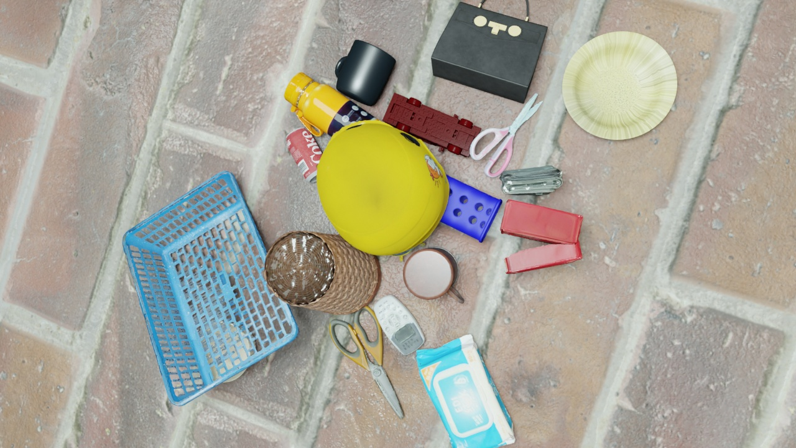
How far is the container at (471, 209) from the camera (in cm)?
101.4
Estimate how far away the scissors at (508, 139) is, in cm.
100.9
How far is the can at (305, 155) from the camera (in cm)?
108.5
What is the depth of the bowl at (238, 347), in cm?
110.4
